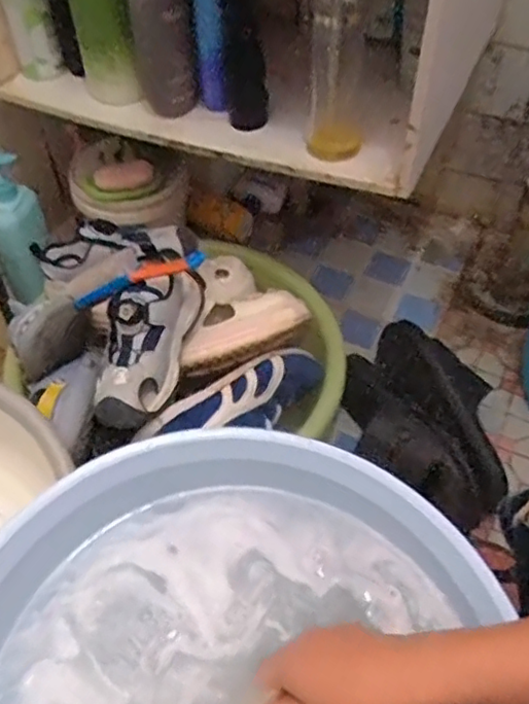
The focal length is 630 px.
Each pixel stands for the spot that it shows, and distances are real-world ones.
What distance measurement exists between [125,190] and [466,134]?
58.4 centimetres

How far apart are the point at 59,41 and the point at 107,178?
0.184 meters

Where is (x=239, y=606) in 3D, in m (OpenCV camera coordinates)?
(-0.019, 0.188, 0.463)

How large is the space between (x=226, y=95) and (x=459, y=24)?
0.526 m

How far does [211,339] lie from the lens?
2.322 ft

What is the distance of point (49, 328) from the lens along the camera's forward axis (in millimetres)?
677

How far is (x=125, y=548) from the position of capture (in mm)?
499

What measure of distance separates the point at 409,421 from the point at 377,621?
36.0 centimetres

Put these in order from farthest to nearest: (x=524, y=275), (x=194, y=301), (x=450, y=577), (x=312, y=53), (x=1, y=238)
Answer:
(x=524, y=275), (x=1, y=238), (x=194, y=301), (x=312, y=53), (x=450, y=577)

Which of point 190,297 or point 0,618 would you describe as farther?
point 190,297

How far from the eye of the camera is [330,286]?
105.2 cm

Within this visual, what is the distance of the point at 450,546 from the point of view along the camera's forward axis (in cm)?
45.5

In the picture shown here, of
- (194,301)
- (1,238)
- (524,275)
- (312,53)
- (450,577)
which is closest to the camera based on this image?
(450,577)

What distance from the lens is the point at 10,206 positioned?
0.871 metres

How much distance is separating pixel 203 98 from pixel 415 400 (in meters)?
0.455

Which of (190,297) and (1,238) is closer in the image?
(190,297)

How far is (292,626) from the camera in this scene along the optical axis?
1.483 ft

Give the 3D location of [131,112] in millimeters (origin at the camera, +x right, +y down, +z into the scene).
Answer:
(-171, -307, 817)

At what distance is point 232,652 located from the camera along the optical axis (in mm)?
443

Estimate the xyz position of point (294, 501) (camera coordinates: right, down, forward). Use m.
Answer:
(0.024, 0.121, 0.513)

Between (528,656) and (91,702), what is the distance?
0.922ft

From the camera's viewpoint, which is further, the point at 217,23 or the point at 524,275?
the point at 524,275

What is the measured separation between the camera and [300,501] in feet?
1.682
